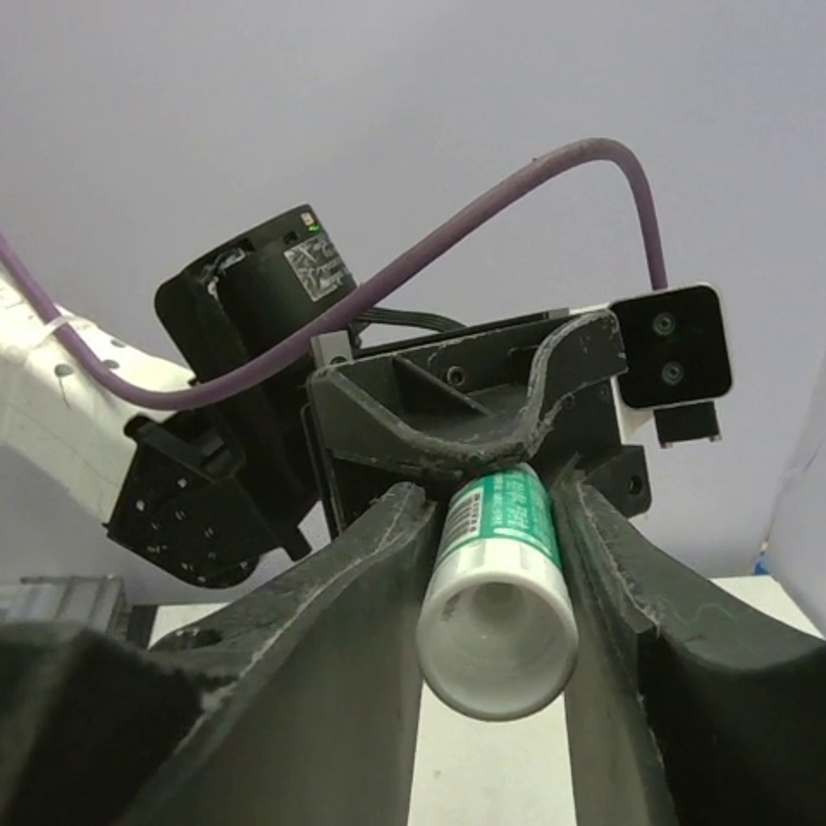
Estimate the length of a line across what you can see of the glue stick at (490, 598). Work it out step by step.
Real size ~ 1.9 cm
Opposite edges: (421, 614), (563, 582)
Apparent size = sqrt((563 - 421)**2 + (614 - 582)**2) = 146 px
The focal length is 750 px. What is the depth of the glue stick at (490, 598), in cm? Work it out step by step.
Distance from the camera = focal length * real size / apparent size = 750 * 1.9 / 146 = 9.8 cm
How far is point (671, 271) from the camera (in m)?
0.75
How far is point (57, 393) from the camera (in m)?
0.30
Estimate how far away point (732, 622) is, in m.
0.08
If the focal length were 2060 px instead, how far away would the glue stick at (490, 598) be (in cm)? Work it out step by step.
Distance from the camera = focal length * real size / apparent size = 2060 * 1.9 / 146 = 26.8 cm
